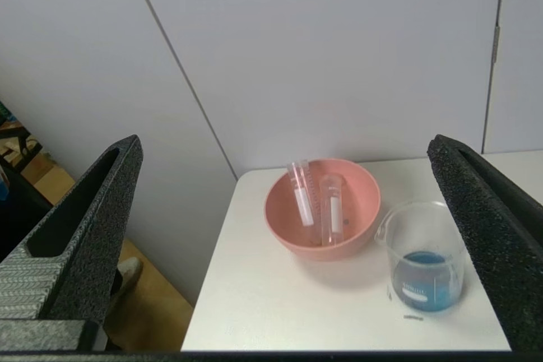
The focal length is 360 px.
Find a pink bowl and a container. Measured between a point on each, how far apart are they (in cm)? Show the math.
Pink bowl: pixel (361, 191), depth ≈ 49.0 cm
Container: pixel (418, 233), depth ≈ 42.5 cm
Difference across the image ≈ 6.6 cm
Depth difference = 49.0 - 42.5 = 6.5 cm
Straight-line distance = √(difference across the image² + depth difference²) = √(6.6² + 6.5²) = 9.3 cm
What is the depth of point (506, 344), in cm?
35.8
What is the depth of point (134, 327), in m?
1.359
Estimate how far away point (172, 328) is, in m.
1.309
